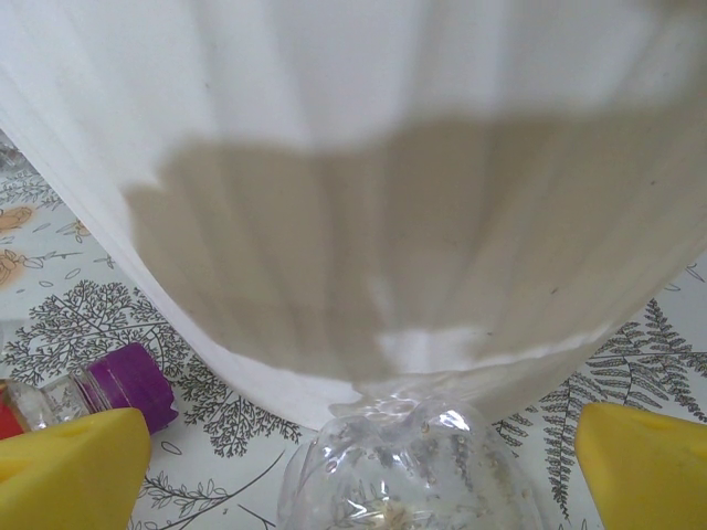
(1) The spot at pixel (11, 233) is further than the spot at pixel (341, 484) by how much?
[A] 1.6 inches [B] 0.8 inches [C] 3.3 inches
Solution: [C]
(2) Please tell me whether the spot at pixel (297, 416) or the spot at pixel (538, 328) is farther from the camera.
[A] the spot at pixel (297, 416) [B] the spot at pixel (538, 328)
Solution: [A]
(3) Tell me how far into the scene the purple-capped bottle seen at (123, 381) sits, measured from the camera.
[A] 3.0 inches [B] 5.4 inches
Solution: [B]
(4) I'm checking: the spot at pixel (250, 351) further than 10 inches from the camera?
[A] No [B] Yes
Solution: [A]
(5) Depth check: which is nearer the camera, the spot at pixel (267, 447) or the spot at pixel (233, 256)?
[A] the spot at pixel (267, 447) [B] the spot at pixel (233, 256)
Solution: [B]
